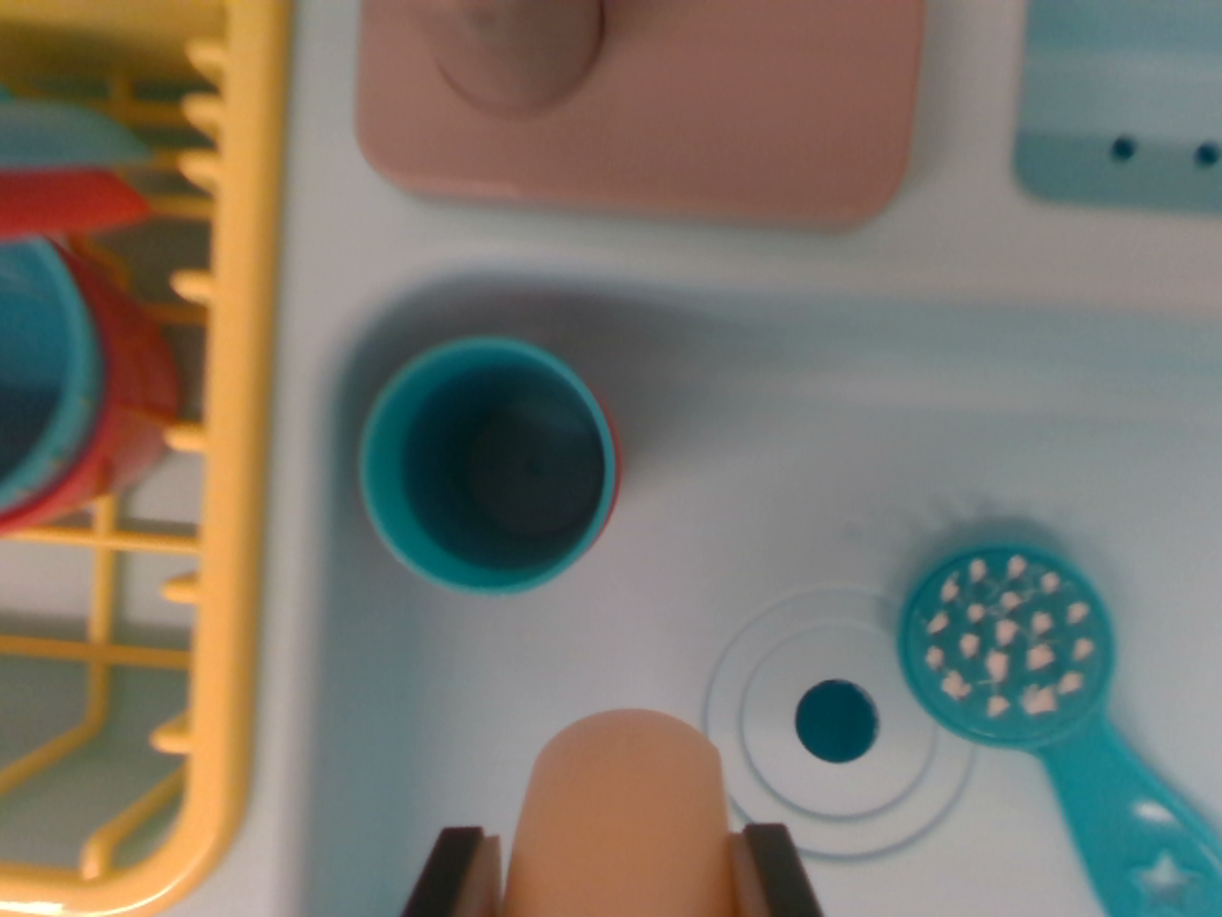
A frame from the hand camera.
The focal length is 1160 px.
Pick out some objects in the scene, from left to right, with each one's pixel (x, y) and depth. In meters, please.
- yellow dish rack: [216, 69], 0.191 m
- teal cup: [487, 465], 0.244 m
- toy sink: [778, 447], 0.254 m
- teal toy brush: [1005, 646], 0.236 m
- toy sink: [1121, 106], 0.224 m

